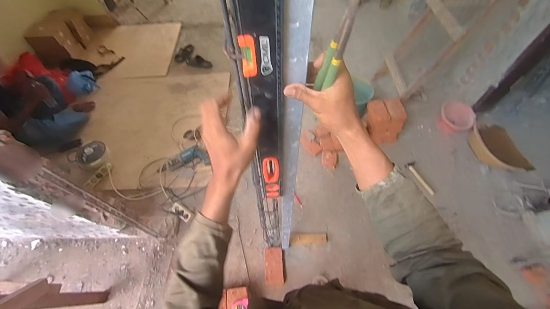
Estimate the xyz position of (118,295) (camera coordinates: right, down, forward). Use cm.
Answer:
(-83.6, 75.2, 124.9)

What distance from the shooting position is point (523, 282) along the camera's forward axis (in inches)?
52.24

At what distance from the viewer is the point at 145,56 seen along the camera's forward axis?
7.810 ft

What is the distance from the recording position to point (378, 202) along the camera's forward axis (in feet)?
1.22

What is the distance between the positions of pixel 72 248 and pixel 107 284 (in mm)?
345

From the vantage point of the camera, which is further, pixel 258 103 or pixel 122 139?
pixel 122 139

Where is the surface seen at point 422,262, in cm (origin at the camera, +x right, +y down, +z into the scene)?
(20.6, 15.0, 32.6)

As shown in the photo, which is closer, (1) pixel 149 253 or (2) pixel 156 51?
(1) pixel 149 253

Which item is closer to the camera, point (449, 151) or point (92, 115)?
point (449, 151)

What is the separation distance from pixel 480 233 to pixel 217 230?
1816mm

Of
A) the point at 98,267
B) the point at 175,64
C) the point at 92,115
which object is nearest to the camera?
the point at 98,267

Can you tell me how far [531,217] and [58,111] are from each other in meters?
3.50

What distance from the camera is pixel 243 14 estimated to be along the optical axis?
0.28 meters

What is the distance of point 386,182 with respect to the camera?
360 millimetres

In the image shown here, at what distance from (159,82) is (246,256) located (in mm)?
1760

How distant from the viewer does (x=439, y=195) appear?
1.63 m

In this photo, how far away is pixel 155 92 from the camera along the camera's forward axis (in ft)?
6.89

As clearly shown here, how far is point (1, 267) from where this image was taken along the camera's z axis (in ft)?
4.34

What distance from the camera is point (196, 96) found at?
82.92 inches

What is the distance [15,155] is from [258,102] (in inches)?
37.04

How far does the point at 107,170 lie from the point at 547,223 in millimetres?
2807

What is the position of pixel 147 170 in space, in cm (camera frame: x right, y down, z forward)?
(-87.7, 11.1, 160.1)

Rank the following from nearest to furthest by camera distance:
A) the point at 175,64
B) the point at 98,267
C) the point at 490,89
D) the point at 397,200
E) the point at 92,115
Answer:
1. the point at 397,200
2. the point at 98,267
3. the point at 490,89
4. the point at 92,115
5. the point at 175,64
